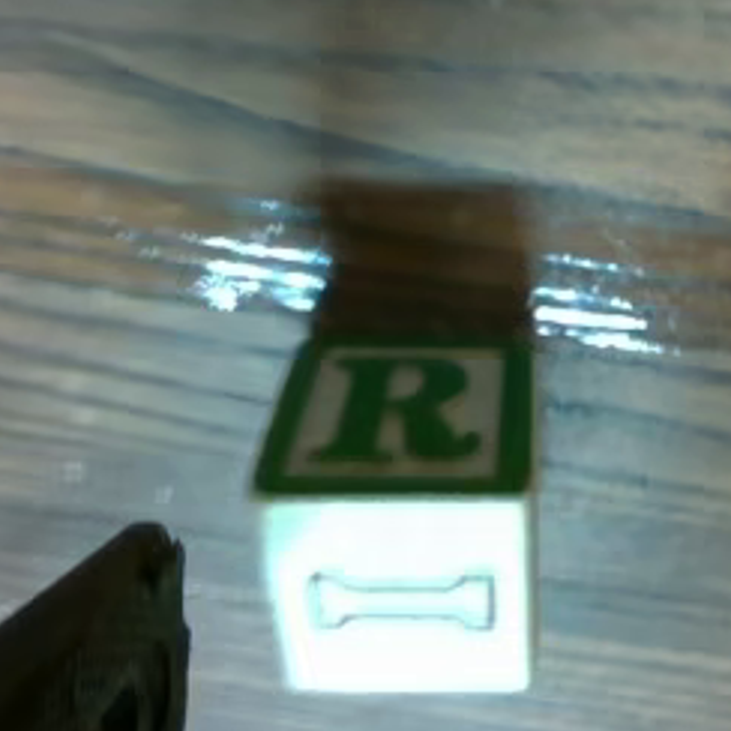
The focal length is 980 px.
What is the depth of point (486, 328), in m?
0.12
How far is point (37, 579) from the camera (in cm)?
15.0
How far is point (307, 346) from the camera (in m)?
0.12
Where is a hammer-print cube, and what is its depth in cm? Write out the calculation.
Position in the image: (396, 456)
Edges: (393, 340), (393, 690)
Apparent size = 690 - 340 = 350 px
Real size: about 4.0 cm
Distance from the camera = focal length * real size / apparent size = 980 * 4.0 / 350 = 11.2 cm
